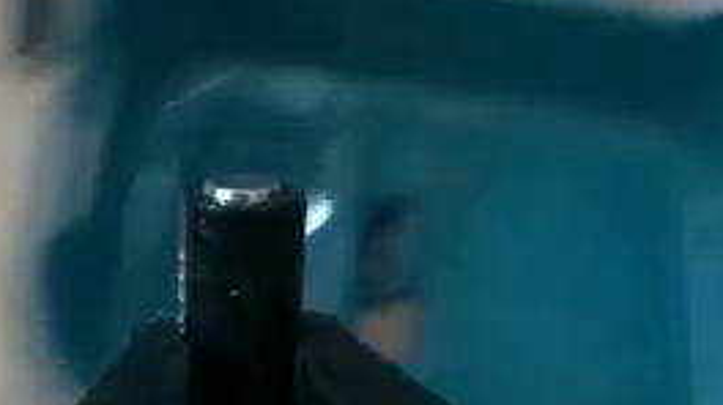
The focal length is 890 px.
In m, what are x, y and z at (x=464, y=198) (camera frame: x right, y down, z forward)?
(0.030, -0.001, 0.292)

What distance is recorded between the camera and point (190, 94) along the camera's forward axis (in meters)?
0.273

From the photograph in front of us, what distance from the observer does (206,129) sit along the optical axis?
0.277 metres

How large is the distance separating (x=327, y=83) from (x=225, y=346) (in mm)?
204

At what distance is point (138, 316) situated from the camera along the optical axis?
0.824 ft

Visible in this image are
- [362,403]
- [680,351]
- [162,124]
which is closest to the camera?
[362,403]

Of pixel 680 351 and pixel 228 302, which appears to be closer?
pixel 228 302

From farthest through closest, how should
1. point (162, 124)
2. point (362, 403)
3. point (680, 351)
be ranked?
point (680, 351), point (162, 124), point (362, 403)

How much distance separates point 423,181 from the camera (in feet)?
0.952

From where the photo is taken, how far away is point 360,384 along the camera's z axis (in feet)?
0.286

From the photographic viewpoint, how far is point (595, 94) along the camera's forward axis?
0.304 m

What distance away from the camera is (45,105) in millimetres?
272

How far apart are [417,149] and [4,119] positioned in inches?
5.22

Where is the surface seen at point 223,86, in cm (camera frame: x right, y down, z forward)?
(-4.4, -3.7, 27.8)

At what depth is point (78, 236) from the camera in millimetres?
213

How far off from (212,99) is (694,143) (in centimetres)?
15.3

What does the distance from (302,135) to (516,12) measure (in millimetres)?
72

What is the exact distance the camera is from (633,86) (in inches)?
11.84

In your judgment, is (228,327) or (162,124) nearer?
(228,327)

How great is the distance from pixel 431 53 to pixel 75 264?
0.132 m

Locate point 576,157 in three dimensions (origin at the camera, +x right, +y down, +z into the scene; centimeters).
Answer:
(6.6, -1.4, 30.5)

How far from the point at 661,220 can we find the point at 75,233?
18.6cm
